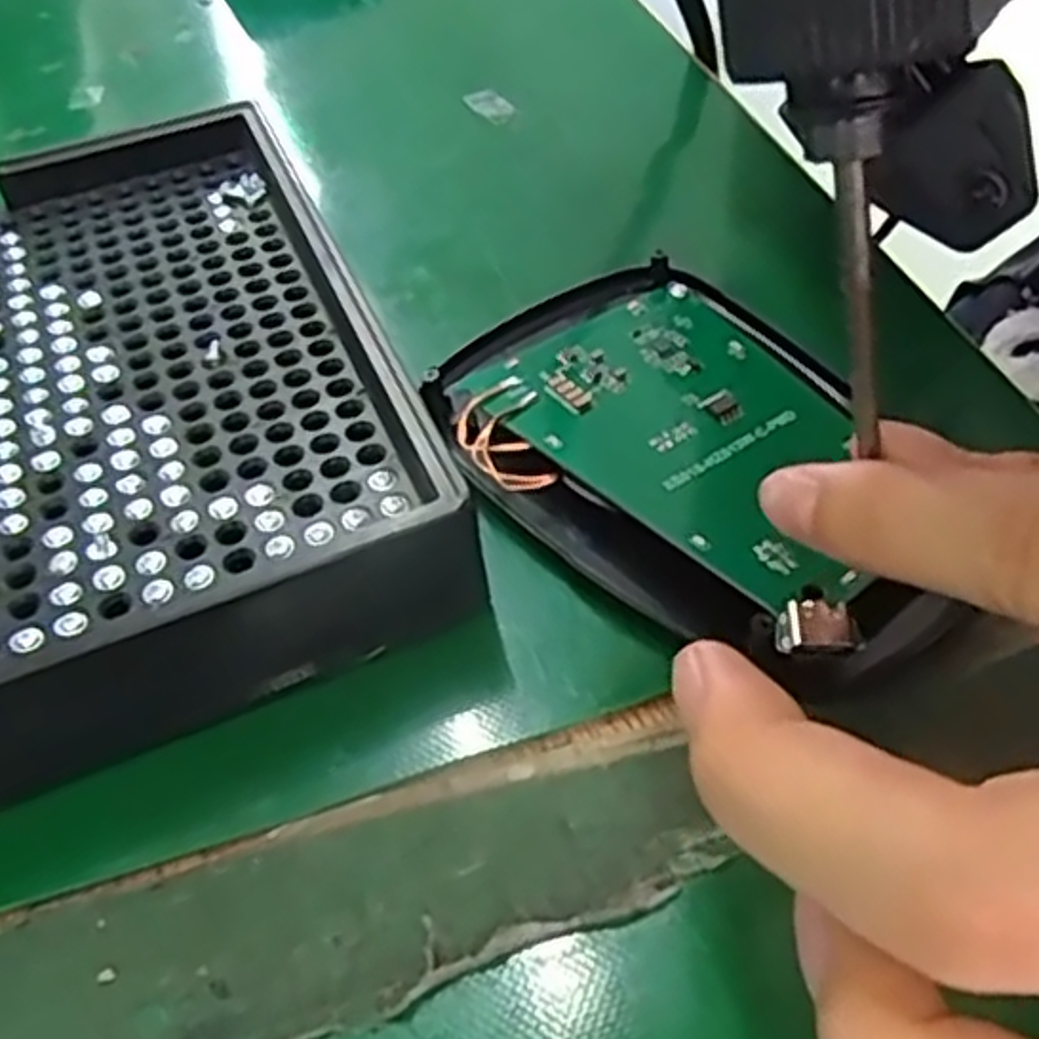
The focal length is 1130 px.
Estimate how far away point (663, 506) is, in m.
0.179
